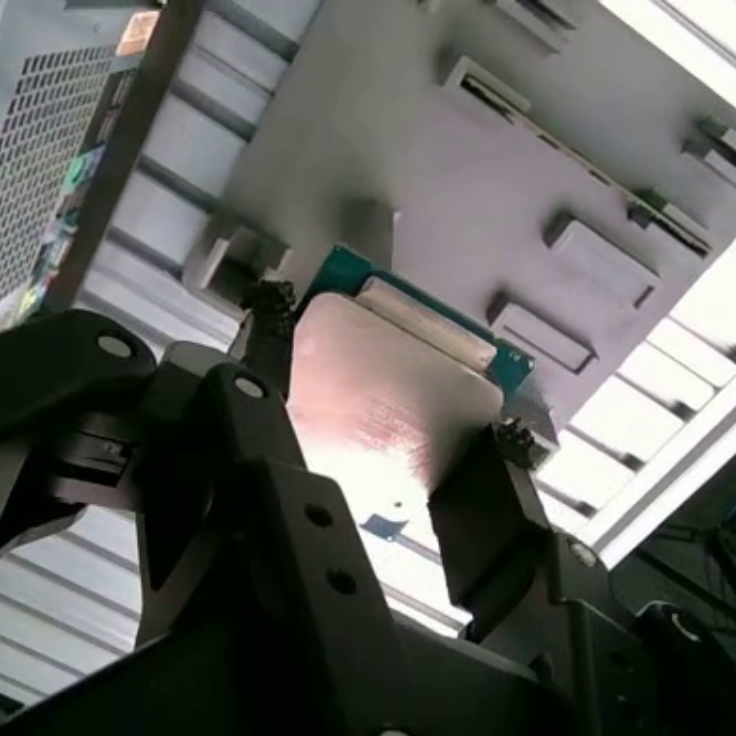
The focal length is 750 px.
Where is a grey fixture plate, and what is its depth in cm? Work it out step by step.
Position in the image: (360, 127)
Edge pixels: (293, 63), (695, 277)
Size in the image = √((695 - 293)² + (277 - 63)²) = 455 px
Real size ≈ 21.6 cm
Distance = focal length · real size / size in the image = 750 · 21.6 / 455 = 35.6 cm
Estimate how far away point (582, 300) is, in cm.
37.4
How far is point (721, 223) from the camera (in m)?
0.350
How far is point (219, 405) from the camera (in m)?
0.104
